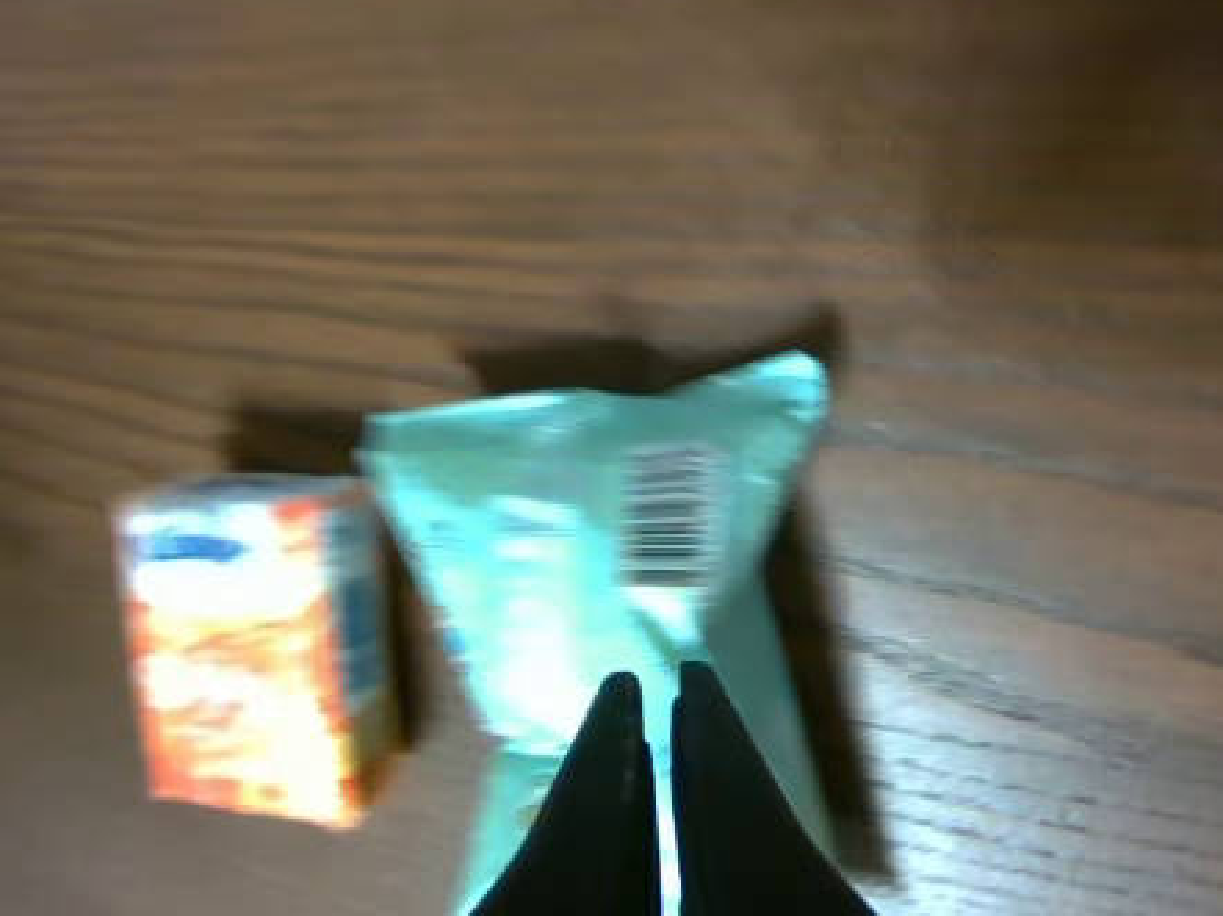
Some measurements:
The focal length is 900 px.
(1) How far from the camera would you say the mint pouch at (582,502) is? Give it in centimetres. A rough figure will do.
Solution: 15
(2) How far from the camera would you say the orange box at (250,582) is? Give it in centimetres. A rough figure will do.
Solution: 18
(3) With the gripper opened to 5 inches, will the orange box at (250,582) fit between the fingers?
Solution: yes
